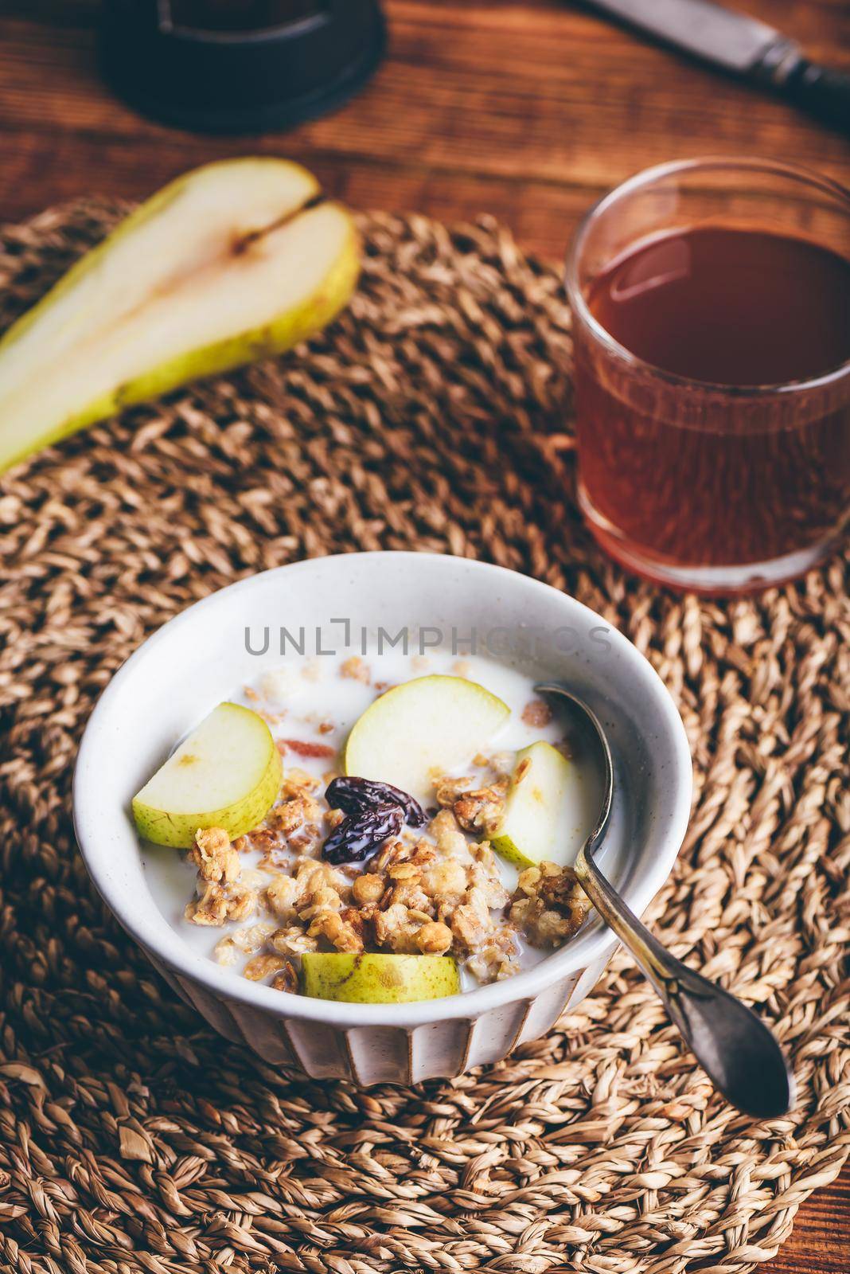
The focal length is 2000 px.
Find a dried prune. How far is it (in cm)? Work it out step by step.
Location: (372, 798)
Edges: (327, 787), (424, 810)
Size in the image = sqrt((424 - 327)^2 + (810 - 787)^2) = 100 px
Real size: about 2.2 cm
Depth = focal length * real size / size in the image = 2000 * 2.2 / 100 = 44.0 cm
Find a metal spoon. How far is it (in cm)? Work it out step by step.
Location: (684, 989)
Edges: (535, 687), (767, 1115)
Size in the image = sqrt((767 - 535)^2 + (1115 - 687)^2) = 487 px
Real size: about 9.7 cm
Depth = focal length * real size / size in the image = 2000 * 9.7 / 487 = 39.8 cm
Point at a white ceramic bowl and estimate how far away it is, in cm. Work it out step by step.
Location: (390, 604)
Edges: (74, 813), (690, 772)
Size in the image = sqrt((690 - 74)^2 + (813 - 772)^2) = 617 px
Real size: about 14.0 cm
Depth = focal length * real size / size in the image = 2000 * 14.0 / 617 = 45.4 cm
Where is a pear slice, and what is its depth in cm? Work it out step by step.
Location: (423, 732)
Edges: (345, 764), (501, 700)
Size in the image = sqrt((501 - 345)^2 + (764 - 700)^2) = 169 px
Real size: about 3.9 cm
Depth = focal length * real size / size in the image = 2000 * 3.9 / 169 = 46.2 cm
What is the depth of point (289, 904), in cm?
43.7
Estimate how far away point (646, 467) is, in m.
0.530
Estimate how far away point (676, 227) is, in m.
0.568
